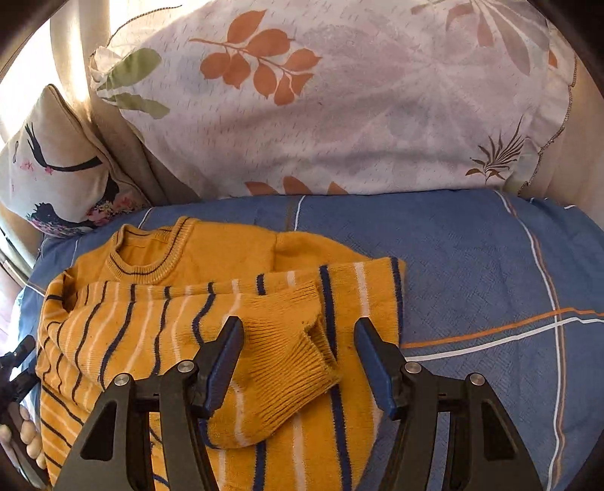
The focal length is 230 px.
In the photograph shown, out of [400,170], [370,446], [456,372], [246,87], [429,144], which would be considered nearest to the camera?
[370,446]

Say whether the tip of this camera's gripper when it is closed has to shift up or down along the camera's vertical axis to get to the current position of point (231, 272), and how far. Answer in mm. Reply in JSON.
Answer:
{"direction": "up", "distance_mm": 28}

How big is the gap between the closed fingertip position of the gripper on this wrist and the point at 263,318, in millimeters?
21

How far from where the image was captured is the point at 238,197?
251mm

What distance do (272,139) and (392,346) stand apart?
0.171 meters

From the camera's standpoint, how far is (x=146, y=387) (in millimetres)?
63

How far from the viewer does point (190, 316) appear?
5.55 inches

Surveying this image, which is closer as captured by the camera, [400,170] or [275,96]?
[275,96]

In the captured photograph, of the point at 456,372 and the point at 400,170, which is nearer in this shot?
the point at 456,372

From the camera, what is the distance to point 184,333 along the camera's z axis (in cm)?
13.1

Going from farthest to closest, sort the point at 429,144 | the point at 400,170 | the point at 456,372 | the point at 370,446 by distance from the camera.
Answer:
the point at 400,170, the point at 429,144, the point at 456,372, the point at 370,446

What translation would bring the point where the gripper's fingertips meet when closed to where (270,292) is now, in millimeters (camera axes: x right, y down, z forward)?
(-18, -16, 12)

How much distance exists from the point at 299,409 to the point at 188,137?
22.5cm

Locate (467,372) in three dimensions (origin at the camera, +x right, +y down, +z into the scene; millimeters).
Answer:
(106, 70, 103)

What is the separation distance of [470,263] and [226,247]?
192mm

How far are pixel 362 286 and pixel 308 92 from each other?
0.133 metres

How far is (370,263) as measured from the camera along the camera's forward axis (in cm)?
13.2

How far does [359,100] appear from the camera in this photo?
0.130m

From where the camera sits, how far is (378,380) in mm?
77

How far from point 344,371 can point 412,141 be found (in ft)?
0.572

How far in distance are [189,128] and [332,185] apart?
14.2 cm

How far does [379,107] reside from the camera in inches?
5.20

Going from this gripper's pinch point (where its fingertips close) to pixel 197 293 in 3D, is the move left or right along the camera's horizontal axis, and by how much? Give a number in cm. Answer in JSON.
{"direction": "left", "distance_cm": 7.5}

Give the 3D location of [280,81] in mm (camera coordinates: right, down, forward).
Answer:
(-12, -121, 123)

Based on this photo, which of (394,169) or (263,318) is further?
(394,169)

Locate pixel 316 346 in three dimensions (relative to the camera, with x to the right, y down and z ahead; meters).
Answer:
(0.009, 0.043, 0.110)

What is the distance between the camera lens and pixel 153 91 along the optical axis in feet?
0.414
